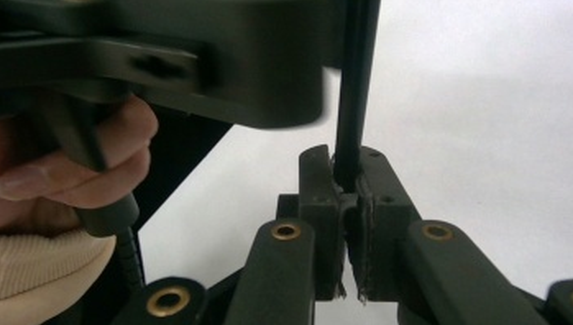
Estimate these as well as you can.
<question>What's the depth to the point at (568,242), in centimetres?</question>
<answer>Close to 13.5 cm.</answer>
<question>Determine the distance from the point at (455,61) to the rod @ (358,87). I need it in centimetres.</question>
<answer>I'd say 19.6 cm.</answer>
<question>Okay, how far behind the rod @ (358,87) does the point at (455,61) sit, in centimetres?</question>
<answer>15.9 cm more distance.</answer>
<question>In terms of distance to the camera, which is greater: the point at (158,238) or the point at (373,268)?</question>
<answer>The point at (158,238) is the farther one.</answer>
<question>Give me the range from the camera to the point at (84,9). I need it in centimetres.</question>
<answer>7.9 cm.</answer>
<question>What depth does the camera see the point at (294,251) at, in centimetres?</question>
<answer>I'd say 6.7 cm.</answer>
